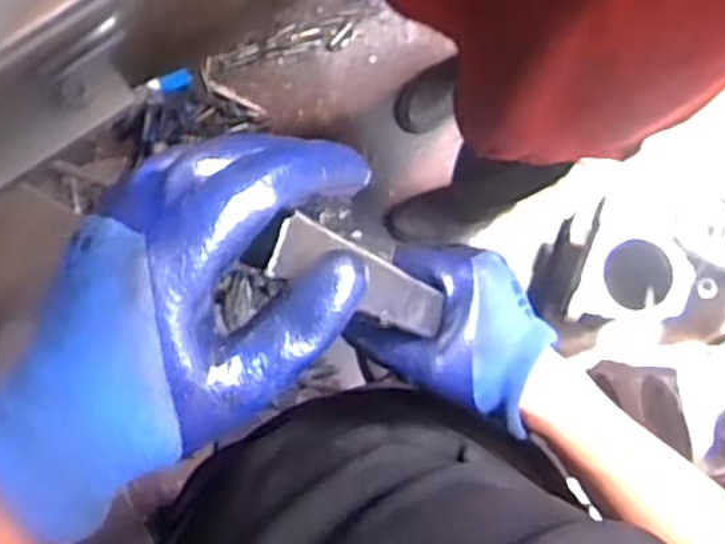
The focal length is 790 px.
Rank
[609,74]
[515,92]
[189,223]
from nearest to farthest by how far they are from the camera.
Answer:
[189,223]
[609,74]
[515,92]

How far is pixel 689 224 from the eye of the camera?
1292 mm

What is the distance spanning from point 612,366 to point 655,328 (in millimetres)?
106

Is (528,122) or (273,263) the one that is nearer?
(273,263)

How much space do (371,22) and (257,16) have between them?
0.724 feet

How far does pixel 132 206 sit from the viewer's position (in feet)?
0.91

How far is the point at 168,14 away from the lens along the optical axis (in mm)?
1348

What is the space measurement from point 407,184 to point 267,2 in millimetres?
411

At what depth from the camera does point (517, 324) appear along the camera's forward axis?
18.33 inches

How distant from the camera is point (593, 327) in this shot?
1470mm

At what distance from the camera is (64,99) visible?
459 millimetres

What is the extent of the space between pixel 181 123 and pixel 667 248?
85.6 centimetres

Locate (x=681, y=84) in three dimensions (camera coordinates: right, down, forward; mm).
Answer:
(294, -173, 732)

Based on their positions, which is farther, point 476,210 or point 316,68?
point 316,68

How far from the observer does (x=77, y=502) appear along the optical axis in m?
0.27

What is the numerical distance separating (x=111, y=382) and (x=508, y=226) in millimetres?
1319

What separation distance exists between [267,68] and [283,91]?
5.1 centimetres

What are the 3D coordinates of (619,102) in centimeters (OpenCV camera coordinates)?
(24.7, -16.4, 76.3)

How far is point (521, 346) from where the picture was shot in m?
0.46

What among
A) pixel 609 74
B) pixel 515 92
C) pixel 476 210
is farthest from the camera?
pixel 476 210

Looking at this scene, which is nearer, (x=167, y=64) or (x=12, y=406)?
(x=12, y=406)

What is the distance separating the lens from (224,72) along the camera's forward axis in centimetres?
146.7

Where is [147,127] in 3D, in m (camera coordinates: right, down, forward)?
(-0.383, -0.257, 1.395)
